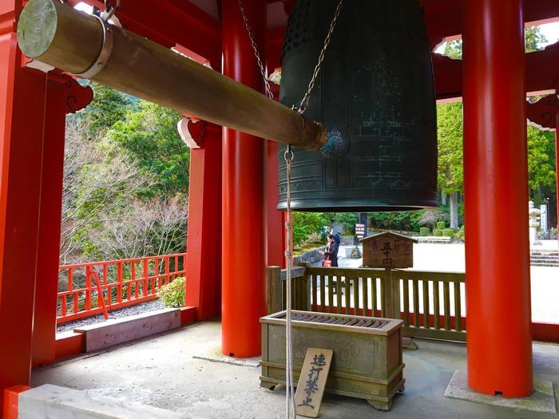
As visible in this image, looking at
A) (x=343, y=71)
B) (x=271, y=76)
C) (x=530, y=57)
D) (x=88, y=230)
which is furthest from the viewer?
(x=88, y=230)

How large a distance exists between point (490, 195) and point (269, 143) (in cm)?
345

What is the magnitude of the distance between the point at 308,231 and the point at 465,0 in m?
13.1

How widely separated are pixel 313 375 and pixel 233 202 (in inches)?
78.1

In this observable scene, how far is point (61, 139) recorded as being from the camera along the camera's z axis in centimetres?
437

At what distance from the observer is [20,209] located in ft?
10.2

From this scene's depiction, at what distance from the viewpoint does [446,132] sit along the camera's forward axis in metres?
22.5

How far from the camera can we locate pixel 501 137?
3352mm

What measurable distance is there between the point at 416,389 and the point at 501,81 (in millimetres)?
2684

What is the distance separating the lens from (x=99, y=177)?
10.7m

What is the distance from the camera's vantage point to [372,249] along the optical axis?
5.14 metres

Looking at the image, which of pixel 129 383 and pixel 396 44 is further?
pixel 129 383

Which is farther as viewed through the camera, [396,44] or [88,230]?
[88,230]

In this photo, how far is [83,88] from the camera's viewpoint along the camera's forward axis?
14.9 feet

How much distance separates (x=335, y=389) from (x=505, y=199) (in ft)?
6.69

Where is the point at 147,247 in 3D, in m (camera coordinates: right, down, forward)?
(-3.80, 1.08, 12.01)

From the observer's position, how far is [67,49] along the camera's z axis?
87cm

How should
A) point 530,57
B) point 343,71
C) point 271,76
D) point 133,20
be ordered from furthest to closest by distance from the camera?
point 271,76 → point 530,57 → point 133,20 → point 343,71

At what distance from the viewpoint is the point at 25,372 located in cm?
309

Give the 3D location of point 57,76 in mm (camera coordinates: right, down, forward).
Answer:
(-2218, -1335, 4180)

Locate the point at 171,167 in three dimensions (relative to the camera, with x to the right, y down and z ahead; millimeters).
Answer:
(-3522, -1378, 13594)

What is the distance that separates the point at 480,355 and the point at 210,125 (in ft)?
14.7

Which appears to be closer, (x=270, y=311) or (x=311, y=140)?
(x=311, y=140)
